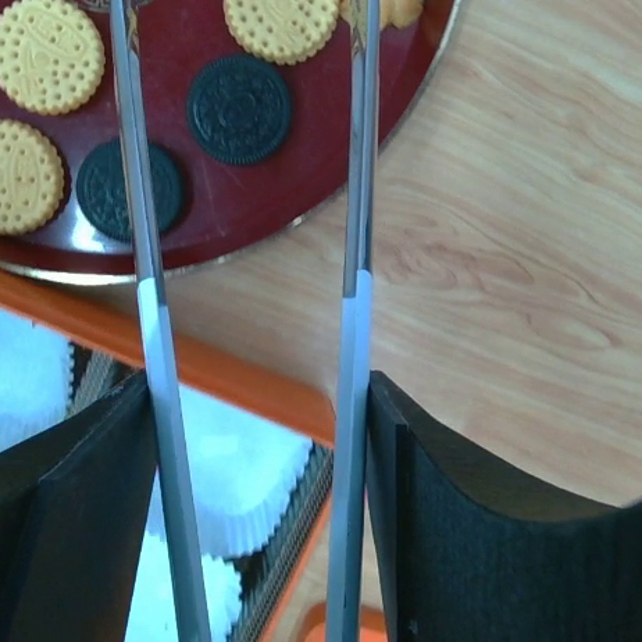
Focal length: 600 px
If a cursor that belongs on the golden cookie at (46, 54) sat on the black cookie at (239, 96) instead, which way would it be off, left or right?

right

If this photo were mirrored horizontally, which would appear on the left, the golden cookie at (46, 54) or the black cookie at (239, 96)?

the black cookie

